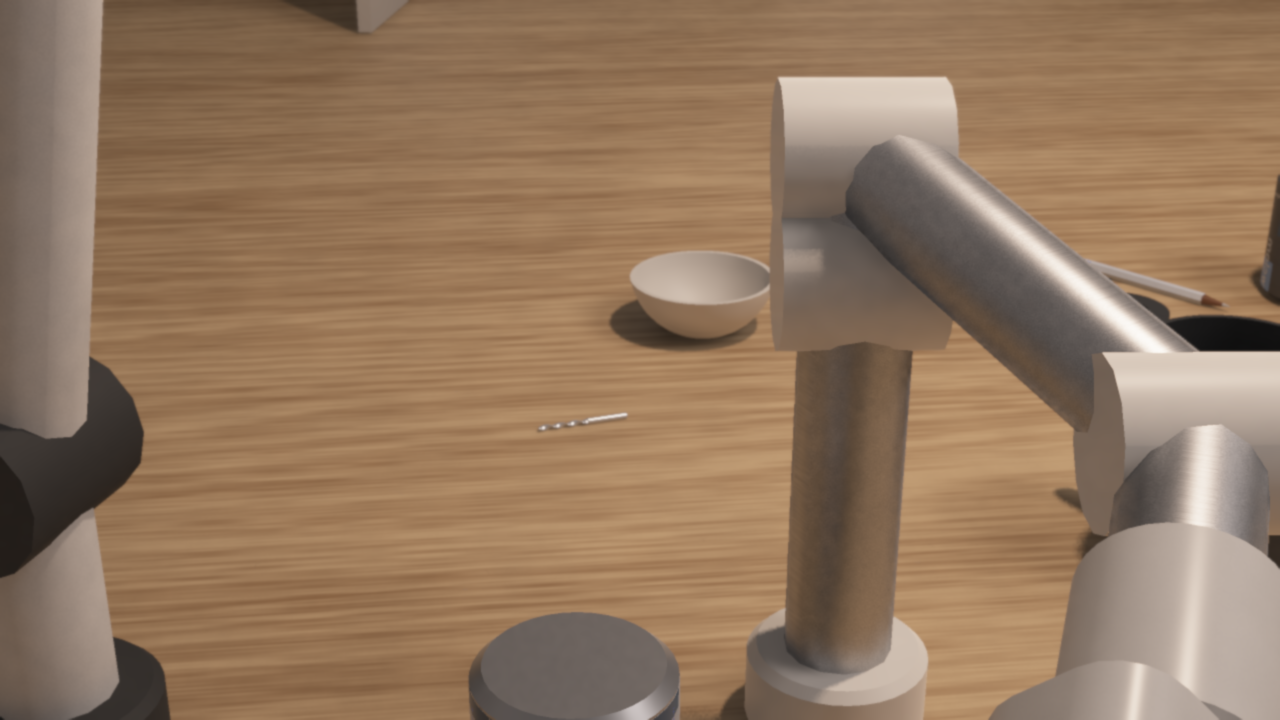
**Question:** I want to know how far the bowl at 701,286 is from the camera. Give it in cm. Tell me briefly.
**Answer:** It's roughly 111.2 centimetres from the lens.

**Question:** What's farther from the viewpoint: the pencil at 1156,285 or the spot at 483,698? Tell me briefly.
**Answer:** I'd go with the pencil at 1156,285.

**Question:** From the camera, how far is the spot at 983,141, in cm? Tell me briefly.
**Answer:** Close to 144.3 centimetres.

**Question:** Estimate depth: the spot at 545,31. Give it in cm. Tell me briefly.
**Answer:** Approximately 178.9 centimetres.

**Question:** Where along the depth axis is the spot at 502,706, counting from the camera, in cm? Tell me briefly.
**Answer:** 51.8 centimetres.

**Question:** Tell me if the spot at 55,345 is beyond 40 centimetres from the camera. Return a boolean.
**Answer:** True

